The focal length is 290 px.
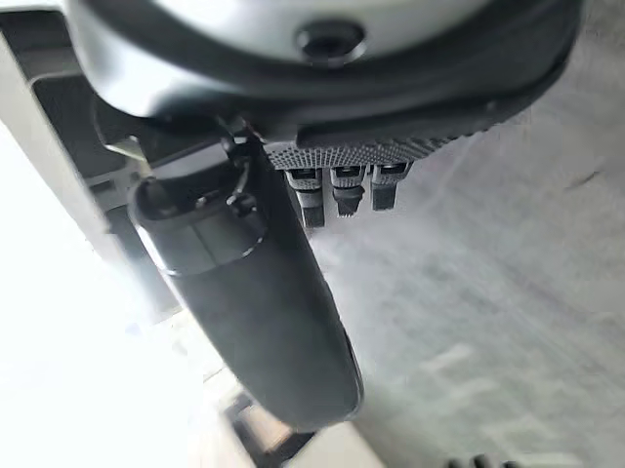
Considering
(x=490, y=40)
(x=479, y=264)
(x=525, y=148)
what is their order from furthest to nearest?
(x=479, y=264), (x=525, y=148), (x=490, y=40)

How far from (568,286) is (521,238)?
0.446ft

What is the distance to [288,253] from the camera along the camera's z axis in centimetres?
6.7

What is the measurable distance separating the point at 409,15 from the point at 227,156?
0.036 m

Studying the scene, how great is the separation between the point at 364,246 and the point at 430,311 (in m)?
0.320

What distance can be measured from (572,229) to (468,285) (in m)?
0.298

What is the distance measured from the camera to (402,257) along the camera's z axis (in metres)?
0.983

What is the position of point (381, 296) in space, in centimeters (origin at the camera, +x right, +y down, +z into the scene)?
(27.5, 21.1, 115.5)

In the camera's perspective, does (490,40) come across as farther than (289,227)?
No

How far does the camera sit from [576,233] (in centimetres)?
58.8

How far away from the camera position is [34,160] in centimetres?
45.0

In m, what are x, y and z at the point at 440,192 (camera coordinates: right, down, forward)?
(0.344, -0.135, 0.782)

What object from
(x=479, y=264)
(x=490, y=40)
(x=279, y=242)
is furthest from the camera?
(x=479, y=264)

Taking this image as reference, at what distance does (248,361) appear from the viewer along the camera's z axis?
2.91 inches

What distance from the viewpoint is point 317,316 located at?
0.074 meters

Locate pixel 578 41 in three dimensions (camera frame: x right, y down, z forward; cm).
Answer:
(43.4, -32.9, 46.7)

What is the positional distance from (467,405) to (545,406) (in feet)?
0.882

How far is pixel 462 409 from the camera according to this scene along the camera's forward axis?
1.043 m

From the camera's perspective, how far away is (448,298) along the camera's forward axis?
2.976 feet

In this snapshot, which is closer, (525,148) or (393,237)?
(525,148)

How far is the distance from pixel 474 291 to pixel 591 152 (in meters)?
0.429

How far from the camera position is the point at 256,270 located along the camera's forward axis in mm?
64

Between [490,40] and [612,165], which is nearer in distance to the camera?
[490,40]
